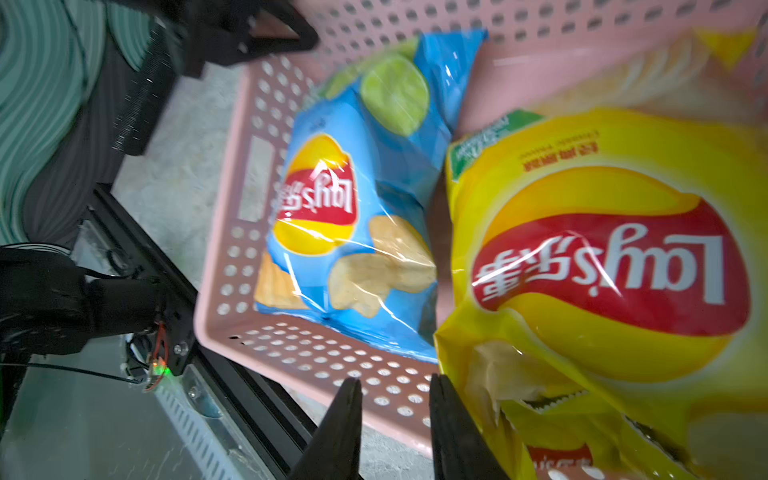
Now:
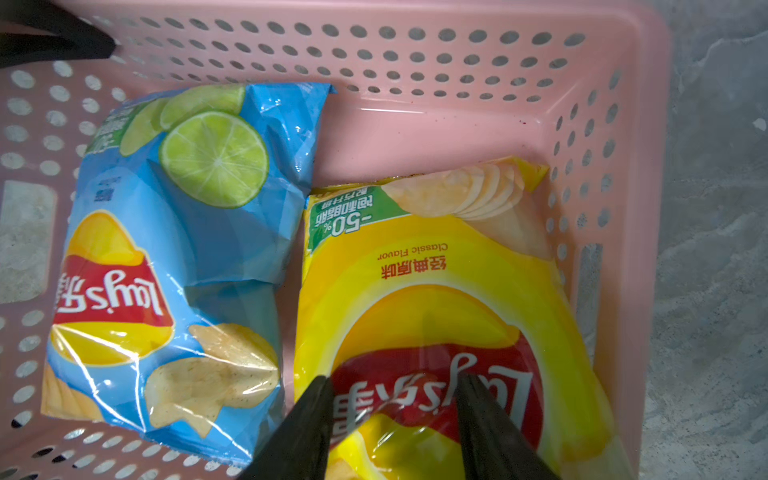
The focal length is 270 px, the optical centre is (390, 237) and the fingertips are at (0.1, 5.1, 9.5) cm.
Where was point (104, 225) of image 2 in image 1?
[320, 143]
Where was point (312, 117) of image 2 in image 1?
[467, 60]
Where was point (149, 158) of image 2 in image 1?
[354, 90]
